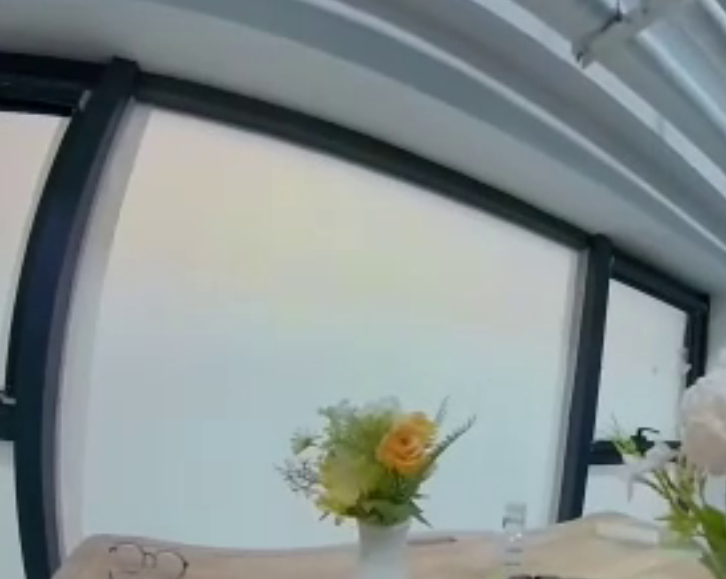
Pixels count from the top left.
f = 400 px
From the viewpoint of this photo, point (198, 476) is 98.8 cm away.
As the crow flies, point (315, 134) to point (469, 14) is 50.0 cm.
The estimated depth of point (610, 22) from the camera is 76.8 cm.
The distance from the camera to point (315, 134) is 115.6 cm.
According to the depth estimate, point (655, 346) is 147.2 cm from the camera.
